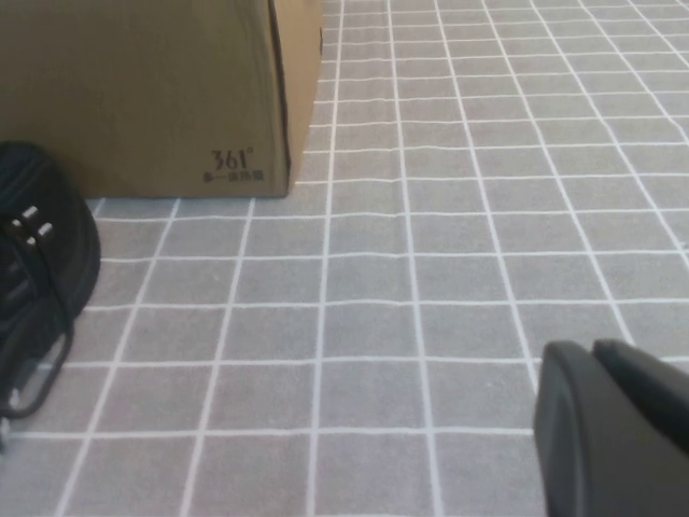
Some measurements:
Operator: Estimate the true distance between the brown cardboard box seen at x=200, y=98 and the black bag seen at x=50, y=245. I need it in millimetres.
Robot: 114
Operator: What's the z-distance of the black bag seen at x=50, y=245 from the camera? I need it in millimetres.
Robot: 328
